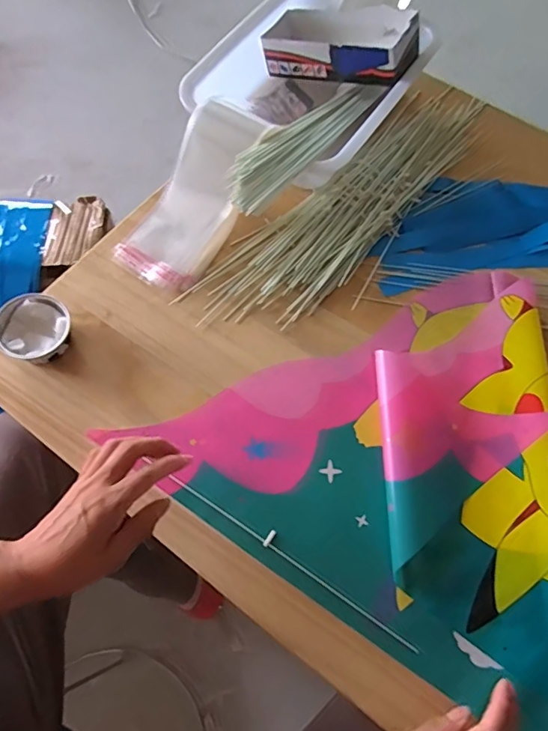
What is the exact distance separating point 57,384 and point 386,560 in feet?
1.353

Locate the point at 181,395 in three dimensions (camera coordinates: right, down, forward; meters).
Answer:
(-0.109, 0.036, 0.598)

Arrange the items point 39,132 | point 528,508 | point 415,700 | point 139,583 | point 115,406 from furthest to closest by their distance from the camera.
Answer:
point 39,132
point 139,583
point 115,406
point 528,508
point 415,700

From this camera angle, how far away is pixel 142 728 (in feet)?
3.040

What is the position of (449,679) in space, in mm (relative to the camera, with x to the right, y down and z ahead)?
(164, 294, 474)

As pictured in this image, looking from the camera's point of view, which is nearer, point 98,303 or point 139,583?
point 98,303

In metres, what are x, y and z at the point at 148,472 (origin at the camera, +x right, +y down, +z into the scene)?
(-0.108, 0.092, 0.437)

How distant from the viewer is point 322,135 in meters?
0.649

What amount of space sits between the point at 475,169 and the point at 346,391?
0.384 meters

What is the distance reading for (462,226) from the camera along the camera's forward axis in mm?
677

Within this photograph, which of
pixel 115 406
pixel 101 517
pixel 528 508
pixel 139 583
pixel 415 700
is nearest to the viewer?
pixel 101 517

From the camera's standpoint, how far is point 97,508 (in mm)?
411

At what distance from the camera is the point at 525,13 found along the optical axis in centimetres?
175.2

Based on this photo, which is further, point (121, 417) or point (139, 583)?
point (139, 583)

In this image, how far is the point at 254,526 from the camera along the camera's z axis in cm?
52.3

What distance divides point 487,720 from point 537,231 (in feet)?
1.854

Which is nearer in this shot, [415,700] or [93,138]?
[415,700]

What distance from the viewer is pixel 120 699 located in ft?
3.099

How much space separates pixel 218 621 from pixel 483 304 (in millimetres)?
775

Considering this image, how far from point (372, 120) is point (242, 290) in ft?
0.904

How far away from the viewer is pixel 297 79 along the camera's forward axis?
770 millimetres

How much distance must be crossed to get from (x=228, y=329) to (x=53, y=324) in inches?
7.94

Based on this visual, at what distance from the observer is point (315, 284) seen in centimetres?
63.4
